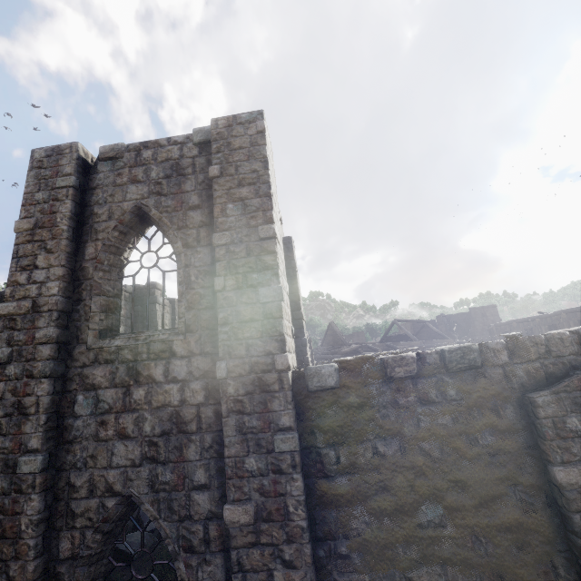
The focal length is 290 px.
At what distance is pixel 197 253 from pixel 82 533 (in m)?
5.57

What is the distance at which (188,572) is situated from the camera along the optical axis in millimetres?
4926

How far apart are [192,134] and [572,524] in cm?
1038

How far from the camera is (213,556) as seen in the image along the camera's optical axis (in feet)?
16.3

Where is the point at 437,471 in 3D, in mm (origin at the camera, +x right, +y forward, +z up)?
(2504, 4961, -3093)

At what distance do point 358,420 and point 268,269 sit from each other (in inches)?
130

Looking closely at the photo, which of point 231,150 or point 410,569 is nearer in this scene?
point 410,569

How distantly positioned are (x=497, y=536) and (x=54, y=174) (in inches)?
454

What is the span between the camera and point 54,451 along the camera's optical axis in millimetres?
5570

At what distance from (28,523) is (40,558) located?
632 mm

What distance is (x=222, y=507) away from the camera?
5137 millimetres

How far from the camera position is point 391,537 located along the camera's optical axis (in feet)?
15.8

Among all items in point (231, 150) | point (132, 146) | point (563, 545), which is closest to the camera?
point (563, 545)

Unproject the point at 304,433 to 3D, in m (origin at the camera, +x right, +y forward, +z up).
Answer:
(0.26, 5.31, -2.61)

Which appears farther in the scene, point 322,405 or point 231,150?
point 231,150

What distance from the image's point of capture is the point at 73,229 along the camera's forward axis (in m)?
6.72

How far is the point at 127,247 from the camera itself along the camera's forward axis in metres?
7.02

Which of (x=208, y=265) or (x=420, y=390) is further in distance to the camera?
(x=208, y=265)

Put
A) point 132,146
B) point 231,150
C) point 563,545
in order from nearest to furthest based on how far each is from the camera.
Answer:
1. point 563,545
2. point 231,150
3. point 132,146

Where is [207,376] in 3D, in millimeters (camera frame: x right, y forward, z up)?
(-1640, 5734, -1693)

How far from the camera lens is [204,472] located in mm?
5293

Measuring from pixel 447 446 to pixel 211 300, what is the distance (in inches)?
202

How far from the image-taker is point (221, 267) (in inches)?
234
